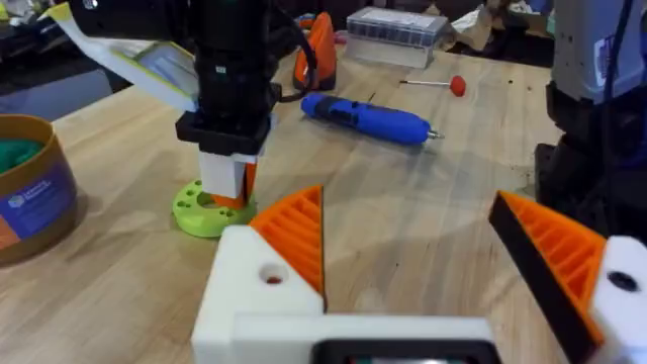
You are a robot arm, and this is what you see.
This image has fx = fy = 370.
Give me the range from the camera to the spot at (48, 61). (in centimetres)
138.0 cm
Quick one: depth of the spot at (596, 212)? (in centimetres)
40.4 cm
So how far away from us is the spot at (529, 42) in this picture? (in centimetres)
130.5 cm
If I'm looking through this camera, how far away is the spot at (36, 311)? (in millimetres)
314 mm
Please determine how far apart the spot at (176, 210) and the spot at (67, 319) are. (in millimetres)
133 mm
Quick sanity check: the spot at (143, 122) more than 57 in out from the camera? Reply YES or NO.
NO
